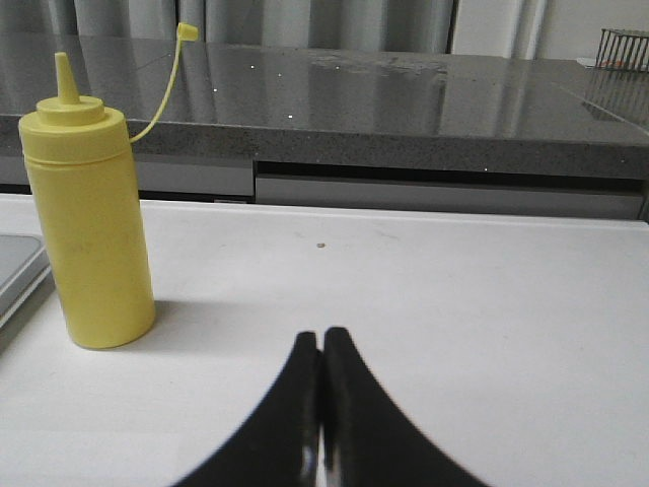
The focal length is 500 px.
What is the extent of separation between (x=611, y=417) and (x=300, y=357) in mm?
315

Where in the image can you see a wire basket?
(623,48)

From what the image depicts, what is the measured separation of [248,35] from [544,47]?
25.25 inches

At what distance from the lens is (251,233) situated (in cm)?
53.1

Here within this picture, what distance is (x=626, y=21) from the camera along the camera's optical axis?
41.41 inches

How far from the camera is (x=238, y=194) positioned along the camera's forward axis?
1.970 ft

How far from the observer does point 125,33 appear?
1.121 metres

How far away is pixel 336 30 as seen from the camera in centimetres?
112.9

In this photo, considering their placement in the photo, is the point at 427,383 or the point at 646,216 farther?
the point at 646,216

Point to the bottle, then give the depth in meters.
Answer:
(90, 223), 0.312 meters

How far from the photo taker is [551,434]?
31.3 cm

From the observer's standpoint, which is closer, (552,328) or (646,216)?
(552,328)

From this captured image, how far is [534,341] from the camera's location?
39.3 cm

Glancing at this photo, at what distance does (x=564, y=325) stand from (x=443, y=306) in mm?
97

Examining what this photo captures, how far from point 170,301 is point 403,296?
7.82 inches

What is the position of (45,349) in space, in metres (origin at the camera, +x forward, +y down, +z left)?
(0.362, 0.084, 0.198)

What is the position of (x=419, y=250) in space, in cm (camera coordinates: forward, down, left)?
(51.4, 1.9, -10.1)

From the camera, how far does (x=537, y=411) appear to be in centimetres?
33.0

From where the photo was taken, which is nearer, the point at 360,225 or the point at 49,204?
the point at 49,204
